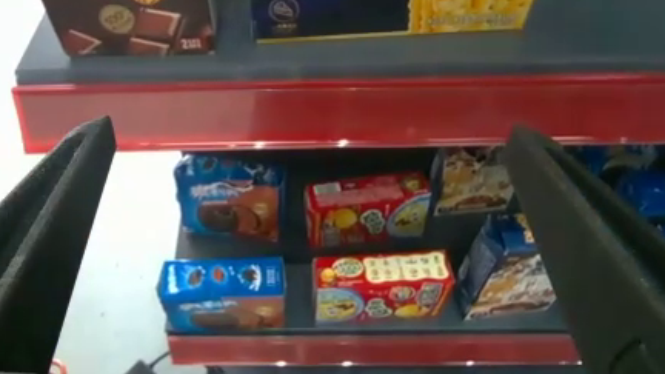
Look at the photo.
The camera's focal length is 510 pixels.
> whats closer to the camera the spot at pixel (405, 353) or the spot at pixel (393, 116)
spot at pixel (393, 116)
> Depth-wise, which is further back, the spot at pixel (571, 210) or the spot at pixel (504, 66)?
spot at pixel (504, 66)
> So how much further back is the spot at pixel (288, 254) than the spot at pixel (627, 96), then? (in centimetres) No need to be exact. Digits only.
34
> Give me the range from the camera to the spot at pixel (324, 253). (in centimetres) No need to be exact. Digits only.
65
> How far does the spot at pixel (504, 66) sit from the spot at pixel (324, 253)? (in centimetres) No need to be exact. Digits only.
41
